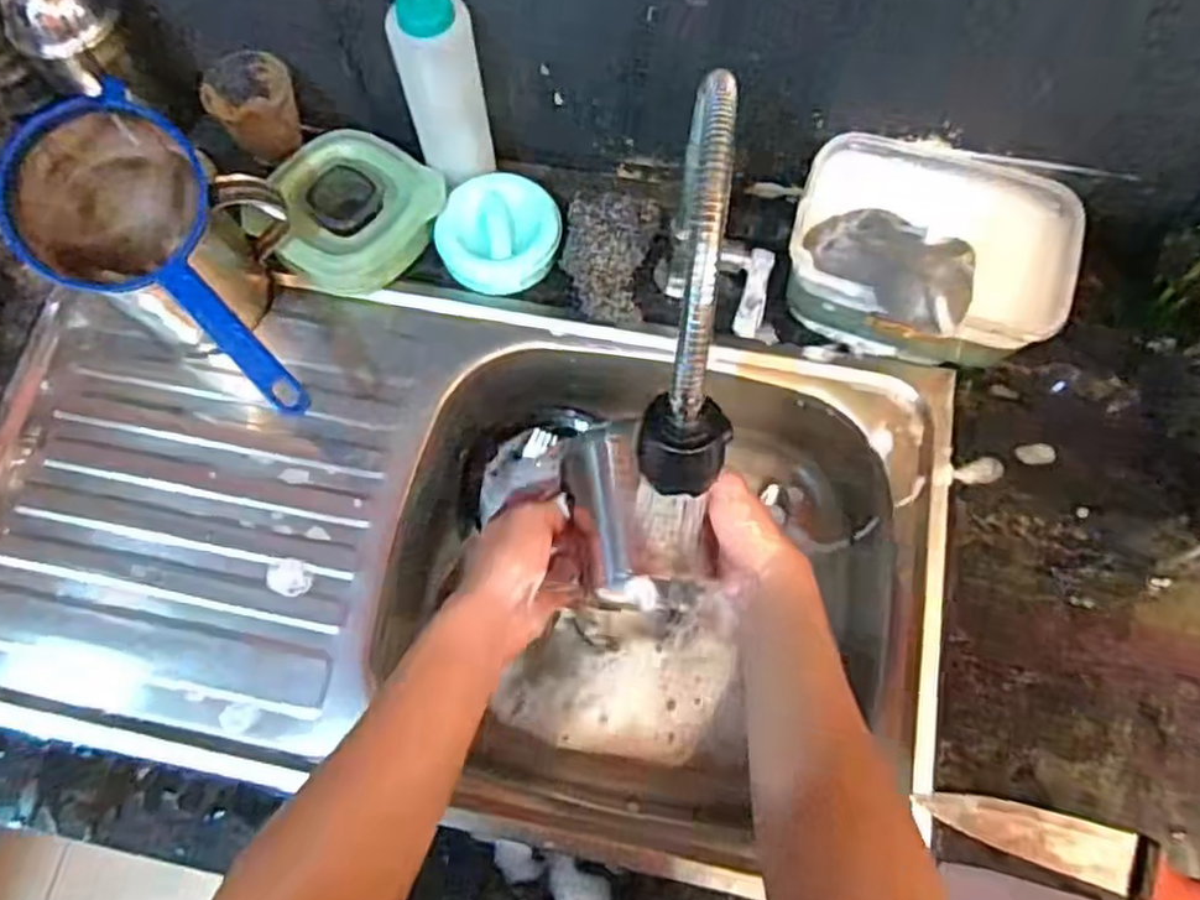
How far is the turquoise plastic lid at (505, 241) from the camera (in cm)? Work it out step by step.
Edge pixels: (433, 234), (563, 234)
Real size ≈ 10.9 cm
Size in the image = 563 - 433 = 130 px
Focal length ≈ 850 px
Depth = focal length × real size / size in the image = 850 × 10.9 / 130 = 71.3 cm
